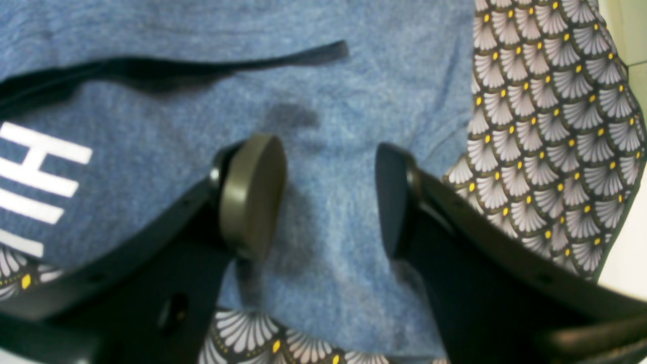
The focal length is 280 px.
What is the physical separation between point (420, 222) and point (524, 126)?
0.639ft

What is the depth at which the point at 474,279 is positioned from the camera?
6.5 centimetres

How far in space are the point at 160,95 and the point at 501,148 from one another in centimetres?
22.5

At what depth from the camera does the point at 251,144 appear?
0.302ft

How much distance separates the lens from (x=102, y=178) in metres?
0.109

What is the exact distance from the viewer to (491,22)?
0.680ft

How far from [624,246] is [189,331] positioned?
15.17 inches

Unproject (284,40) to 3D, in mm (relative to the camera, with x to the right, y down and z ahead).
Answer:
(-20, -73, 141)

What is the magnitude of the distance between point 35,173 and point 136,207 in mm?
37

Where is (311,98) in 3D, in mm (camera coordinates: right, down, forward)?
(-7, -44, 147)

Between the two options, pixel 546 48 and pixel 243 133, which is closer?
pixel 243 133

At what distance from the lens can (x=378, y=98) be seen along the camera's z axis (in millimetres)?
162

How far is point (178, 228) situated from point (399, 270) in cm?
11.1

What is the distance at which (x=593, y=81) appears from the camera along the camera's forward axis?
226 mm

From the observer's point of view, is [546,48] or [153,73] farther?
[546,48]

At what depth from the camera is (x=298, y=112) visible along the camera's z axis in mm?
144

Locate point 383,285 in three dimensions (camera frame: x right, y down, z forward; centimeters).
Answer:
(3.1, 5.3, 14.2)

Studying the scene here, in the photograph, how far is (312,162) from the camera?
0.482ft

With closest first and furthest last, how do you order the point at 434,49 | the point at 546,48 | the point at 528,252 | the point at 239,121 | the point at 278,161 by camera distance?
the point at 528,252 < the point at 278,161 < the point at 239,121 < the point at 434,49 < the point at 546,48

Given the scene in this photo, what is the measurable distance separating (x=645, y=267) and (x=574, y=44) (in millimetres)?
245

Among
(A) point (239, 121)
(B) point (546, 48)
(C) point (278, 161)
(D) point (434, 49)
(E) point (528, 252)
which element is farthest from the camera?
(B) point (546, 48)

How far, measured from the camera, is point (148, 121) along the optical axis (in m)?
0.116

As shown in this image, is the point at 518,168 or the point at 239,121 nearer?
the point at 239,121
